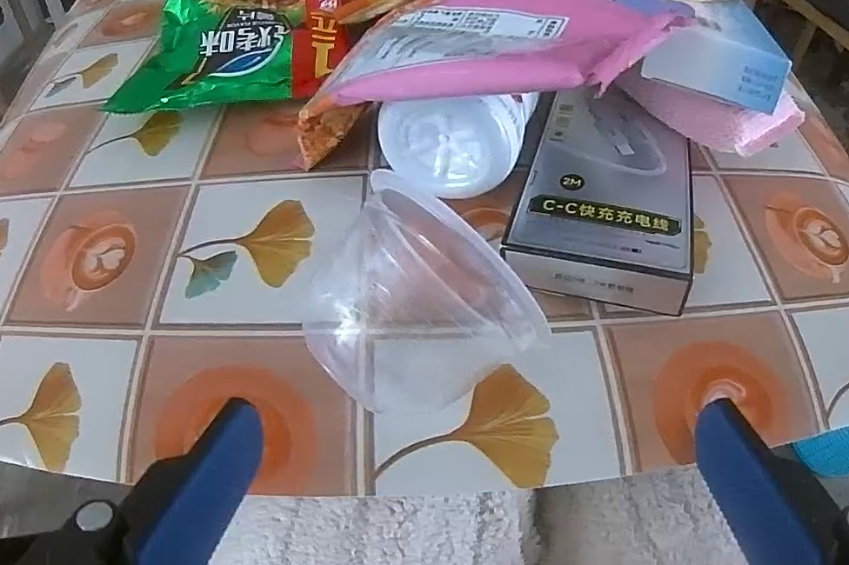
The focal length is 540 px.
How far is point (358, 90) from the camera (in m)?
0.20
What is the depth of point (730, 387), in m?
0.22
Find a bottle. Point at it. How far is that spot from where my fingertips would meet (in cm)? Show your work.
Where the fingertips would meet: pixel (471, 398), depth ≈ 13.1 cm
Bottle: pixel (455, 147), depth ≈ 23.8 cm
Forward = object depth − fingertip depth = 23.8 − 13.1 = 10.7 cm
Right of the fingertips ≈ -0.7 cm
Down from the fingertips ≈ -8.5 cm
Distance = √(forward² + right² + down²) = √(10.7² + (-0.7)² + (-8.5)²) = 13.7 cm
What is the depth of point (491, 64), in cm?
16.6
